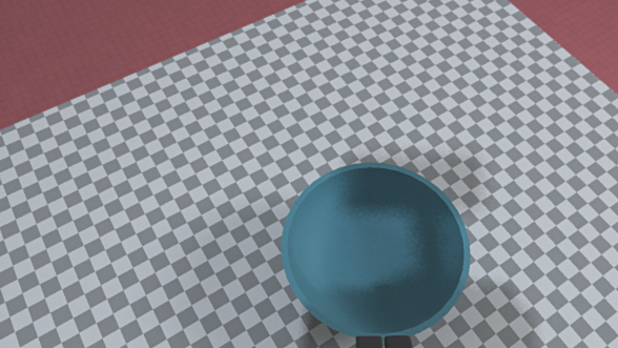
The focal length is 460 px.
How much left-right adjustment before the fingers are lined up with point (389, 306)? Measure in inches.
Answer:
0.4 right
aim check on point (449, 261), tolerance 1 inch
Answer:
No.
How far would the fingers have to move in a straight line to touch the bowl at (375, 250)? Measure in inches.
Answer:
3.8
how far do I still have to push forward to be even with point (389, 306)
Measure in inches.
Answer:
3.1
